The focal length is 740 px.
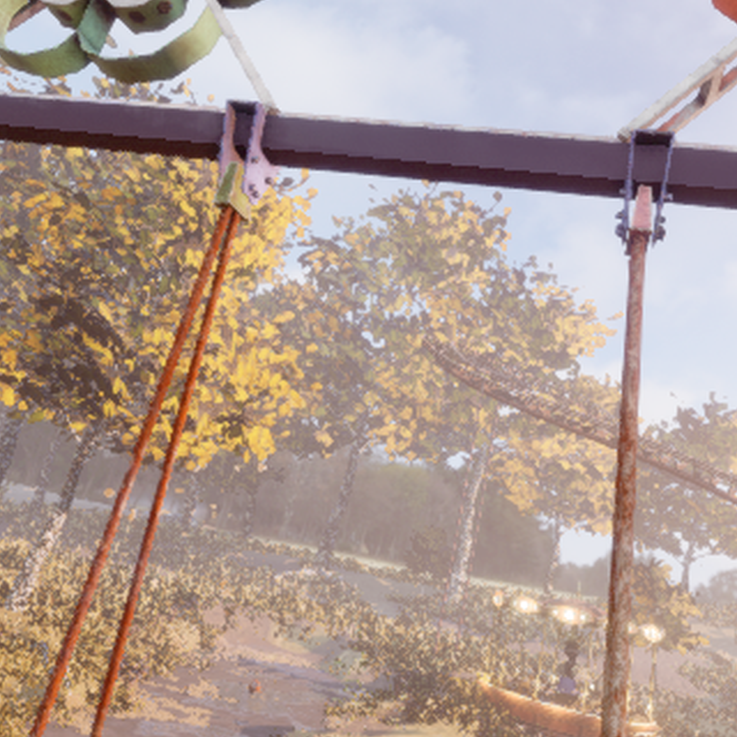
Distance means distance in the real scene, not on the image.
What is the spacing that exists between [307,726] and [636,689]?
29619 mm

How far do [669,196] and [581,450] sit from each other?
74.4m

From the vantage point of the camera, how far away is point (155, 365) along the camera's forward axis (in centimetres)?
2876

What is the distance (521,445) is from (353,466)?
59.2 feet

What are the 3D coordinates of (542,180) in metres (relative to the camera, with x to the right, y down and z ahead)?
(0.46, -0.50, 1.85)

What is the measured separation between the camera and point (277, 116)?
2.03 m

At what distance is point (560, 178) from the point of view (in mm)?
1822

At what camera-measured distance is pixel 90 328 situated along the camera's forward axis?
79.9 ft

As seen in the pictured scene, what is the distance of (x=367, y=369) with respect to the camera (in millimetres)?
67376

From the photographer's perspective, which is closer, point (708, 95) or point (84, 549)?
point (708, 95)

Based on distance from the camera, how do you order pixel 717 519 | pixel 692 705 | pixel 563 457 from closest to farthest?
pixel 692 705
pixel 717 519
pixel 563 457

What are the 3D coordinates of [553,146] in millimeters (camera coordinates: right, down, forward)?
(481, -577, 1807)

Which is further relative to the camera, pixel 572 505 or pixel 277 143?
pixel 572 505

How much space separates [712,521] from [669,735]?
101 feet

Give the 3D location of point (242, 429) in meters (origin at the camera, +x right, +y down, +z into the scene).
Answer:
(-4.56, 2.08, 28.50)

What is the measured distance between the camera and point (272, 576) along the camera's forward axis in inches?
2688

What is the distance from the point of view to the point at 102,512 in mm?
79131

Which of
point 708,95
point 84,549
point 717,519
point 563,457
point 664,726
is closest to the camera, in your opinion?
point 708,95

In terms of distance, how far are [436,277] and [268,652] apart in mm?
43072

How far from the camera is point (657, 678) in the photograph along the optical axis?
169 feet

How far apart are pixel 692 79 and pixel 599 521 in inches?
3180

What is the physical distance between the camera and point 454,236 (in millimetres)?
74140
